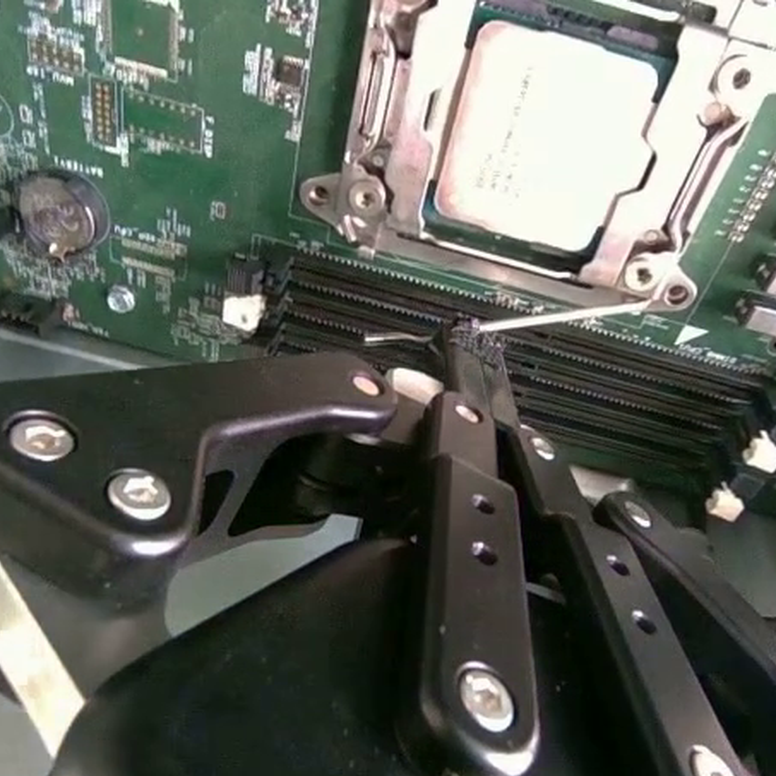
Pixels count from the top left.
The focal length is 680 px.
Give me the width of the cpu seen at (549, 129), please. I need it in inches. 1.7 inches
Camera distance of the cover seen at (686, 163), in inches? 5.8 inches
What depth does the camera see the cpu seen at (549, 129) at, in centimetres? 14.5 centimetres
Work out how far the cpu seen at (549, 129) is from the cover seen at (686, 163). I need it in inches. 1.2 inches
